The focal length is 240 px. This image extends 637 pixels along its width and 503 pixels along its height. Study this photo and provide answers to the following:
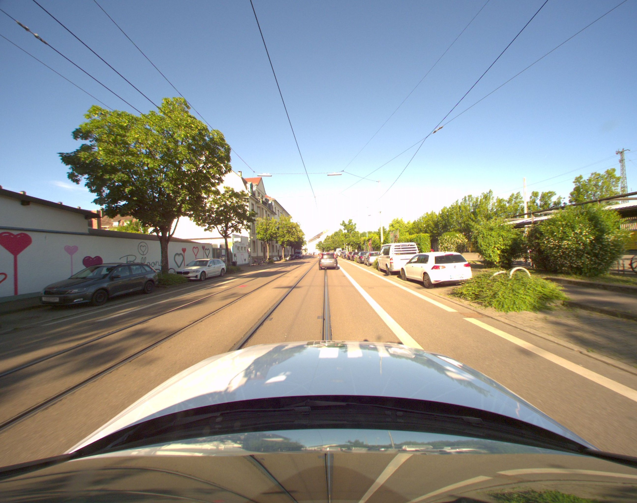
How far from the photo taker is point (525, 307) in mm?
5880

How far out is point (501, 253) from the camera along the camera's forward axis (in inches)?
449

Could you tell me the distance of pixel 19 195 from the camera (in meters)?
9.59

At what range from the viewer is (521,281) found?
631 cm

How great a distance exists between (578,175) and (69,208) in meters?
40.1

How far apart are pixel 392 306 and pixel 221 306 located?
505 cm

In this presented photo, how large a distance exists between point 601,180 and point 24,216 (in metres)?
42.7

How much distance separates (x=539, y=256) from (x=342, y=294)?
791 cm

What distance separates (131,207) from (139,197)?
0.60 meters

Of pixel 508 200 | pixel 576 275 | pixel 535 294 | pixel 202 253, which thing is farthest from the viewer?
pixel 508 200

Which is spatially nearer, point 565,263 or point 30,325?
point 30,325

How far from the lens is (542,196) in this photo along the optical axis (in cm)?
2816

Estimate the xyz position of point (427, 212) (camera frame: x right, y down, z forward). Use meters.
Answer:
(28.30, -10.19, 64.50)

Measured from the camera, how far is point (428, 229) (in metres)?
53.7

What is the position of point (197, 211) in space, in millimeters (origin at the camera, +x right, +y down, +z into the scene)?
(-8576, -2588, 16326)

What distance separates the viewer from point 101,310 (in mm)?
8080

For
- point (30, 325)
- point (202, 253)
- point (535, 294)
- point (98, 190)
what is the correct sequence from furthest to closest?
point (202, 253), point (98, 190), point (30, 325), point (535, 294)

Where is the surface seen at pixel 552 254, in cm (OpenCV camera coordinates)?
(848, 16, 880)

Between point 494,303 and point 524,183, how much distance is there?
1601 centimetres

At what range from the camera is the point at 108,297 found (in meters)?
9.14

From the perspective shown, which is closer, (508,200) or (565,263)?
(565,263)

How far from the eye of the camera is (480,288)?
699cm

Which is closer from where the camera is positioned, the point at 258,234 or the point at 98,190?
the point at 98,190
